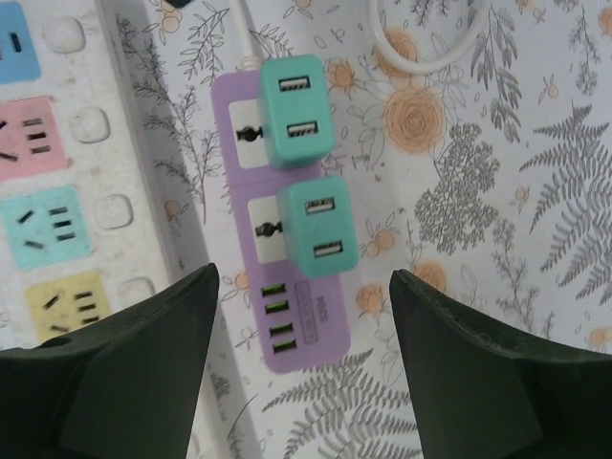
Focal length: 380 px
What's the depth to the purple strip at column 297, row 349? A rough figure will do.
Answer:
About 20 cm.
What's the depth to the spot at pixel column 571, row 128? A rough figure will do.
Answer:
About 26 cm.
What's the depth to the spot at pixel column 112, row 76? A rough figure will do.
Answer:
About 18 cm.
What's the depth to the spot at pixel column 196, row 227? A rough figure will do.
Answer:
About 22 cm.
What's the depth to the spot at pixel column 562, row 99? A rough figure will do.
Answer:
About 26 cm.
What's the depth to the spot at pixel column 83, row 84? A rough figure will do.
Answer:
About 17 cm.
